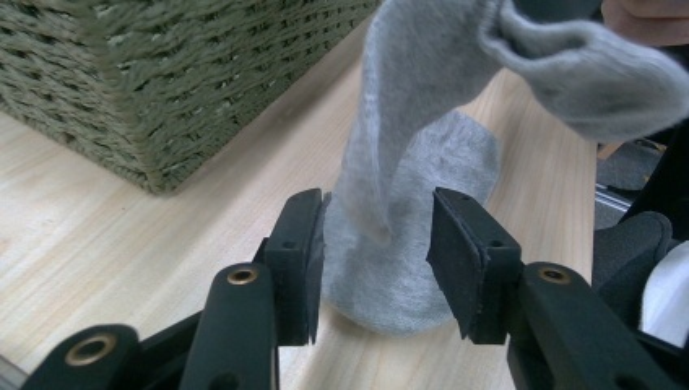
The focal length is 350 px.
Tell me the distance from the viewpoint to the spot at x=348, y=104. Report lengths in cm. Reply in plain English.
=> The spot at x=348, y=104 sits about 23.3 cm away.
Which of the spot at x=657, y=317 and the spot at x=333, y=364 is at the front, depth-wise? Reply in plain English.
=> The closer one is the spot at x=333, y=364.
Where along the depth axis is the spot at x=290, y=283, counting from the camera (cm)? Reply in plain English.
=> About 7.1 cm from the camera.
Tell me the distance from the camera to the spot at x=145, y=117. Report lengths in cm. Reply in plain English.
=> Around 13.9 cm.
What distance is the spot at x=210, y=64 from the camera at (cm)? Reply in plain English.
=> 16.1 cm.
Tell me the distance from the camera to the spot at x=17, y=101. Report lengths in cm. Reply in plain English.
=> It's roughly 17.0 cm from the lens.
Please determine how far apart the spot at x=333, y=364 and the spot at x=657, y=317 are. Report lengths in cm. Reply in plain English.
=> ~20.0 cm
